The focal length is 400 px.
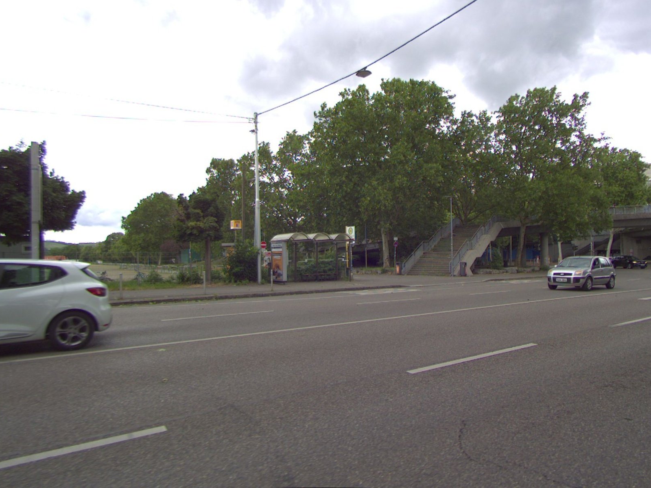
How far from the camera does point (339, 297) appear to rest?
45.2ft

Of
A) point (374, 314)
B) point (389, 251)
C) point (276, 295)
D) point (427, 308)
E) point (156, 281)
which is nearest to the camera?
point (156, 281)

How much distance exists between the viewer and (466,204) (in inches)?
2432

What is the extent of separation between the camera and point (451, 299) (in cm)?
1269

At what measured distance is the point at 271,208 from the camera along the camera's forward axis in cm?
5159

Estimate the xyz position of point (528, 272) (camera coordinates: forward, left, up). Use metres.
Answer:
(32.45, -16.45, -2.19)

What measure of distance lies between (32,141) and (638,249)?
93414mm

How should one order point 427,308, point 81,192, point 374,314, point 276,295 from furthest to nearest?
point 81,192 → point 276,295 → point 427,308 → point 374,314

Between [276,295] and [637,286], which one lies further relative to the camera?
[637,286]

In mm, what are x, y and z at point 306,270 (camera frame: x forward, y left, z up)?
(23310, 1102, -1486)

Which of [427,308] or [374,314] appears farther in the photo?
[427,308]

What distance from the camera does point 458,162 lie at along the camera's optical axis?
3416 cm

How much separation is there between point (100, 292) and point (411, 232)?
4728 centimetres

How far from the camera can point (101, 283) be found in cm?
665

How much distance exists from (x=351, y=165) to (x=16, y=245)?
924 inches

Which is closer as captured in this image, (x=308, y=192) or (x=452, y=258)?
(x=452, y=258)

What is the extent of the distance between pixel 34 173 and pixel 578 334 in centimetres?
1606

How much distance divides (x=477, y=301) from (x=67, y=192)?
16.6m

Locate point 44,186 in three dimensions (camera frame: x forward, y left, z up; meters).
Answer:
(15.28, 10.73, 2.10)

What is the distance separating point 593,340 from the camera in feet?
22.2

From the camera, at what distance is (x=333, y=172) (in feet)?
112

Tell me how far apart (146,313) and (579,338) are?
24.5 ft

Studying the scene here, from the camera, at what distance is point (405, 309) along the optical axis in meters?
10.4
